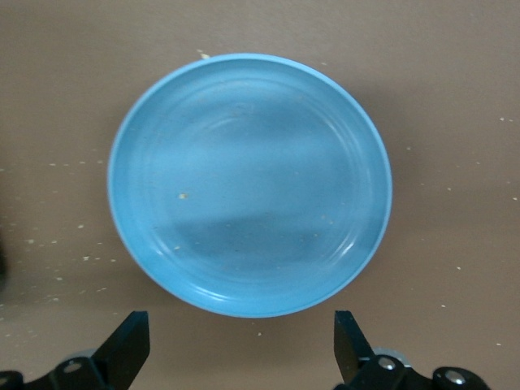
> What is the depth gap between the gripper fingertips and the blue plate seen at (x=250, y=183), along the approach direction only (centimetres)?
8.0 cm
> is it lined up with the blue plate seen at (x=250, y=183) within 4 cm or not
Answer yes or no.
no
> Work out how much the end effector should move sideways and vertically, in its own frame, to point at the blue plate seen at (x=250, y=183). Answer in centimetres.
0.1 cm right, 6.7 cm up
